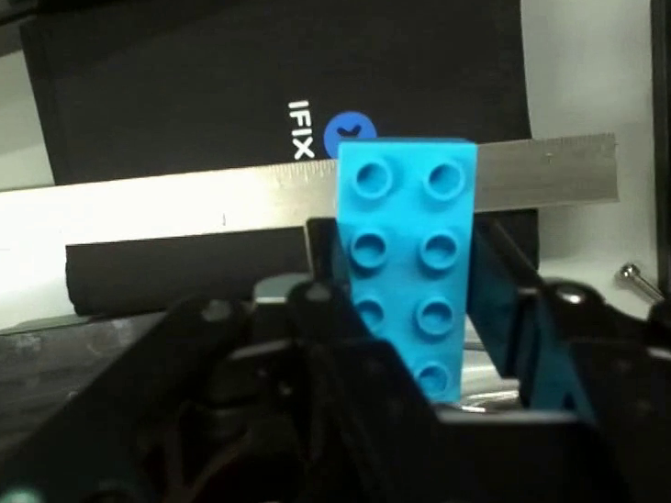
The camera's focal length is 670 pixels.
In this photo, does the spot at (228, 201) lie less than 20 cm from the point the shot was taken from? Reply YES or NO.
NO.
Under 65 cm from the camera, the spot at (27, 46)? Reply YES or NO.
YES.
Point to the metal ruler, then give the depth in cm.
(137, 209), 25.4 cm
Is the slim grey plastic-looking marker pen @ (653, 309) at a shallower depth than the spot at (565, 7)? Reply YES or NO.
Not visible.
